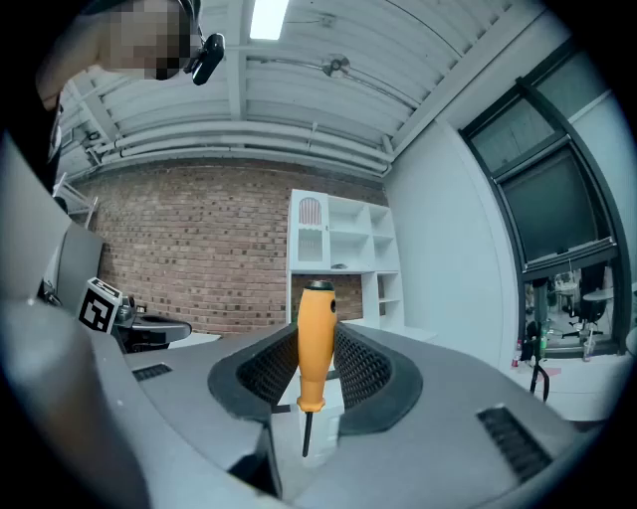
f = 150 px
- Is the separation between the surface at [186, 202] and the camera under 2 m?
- Yes
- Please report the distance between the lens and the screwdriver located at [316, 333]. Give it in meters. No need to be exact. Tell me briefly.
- Looks like 0.1 m.
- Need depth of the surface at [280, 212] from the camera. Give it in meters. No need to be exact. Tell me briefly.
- 1.4 m, roughly.
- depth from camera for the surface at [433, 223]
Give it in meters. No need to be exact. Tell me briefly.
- It's 1.2 m away.
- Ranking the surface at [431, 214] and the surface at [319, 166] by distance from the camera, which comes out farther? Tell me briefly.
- The surface at [319, 166] sits farther back.
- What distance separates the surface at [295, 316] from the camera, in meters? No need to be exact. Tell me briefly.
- About 1.2 m.
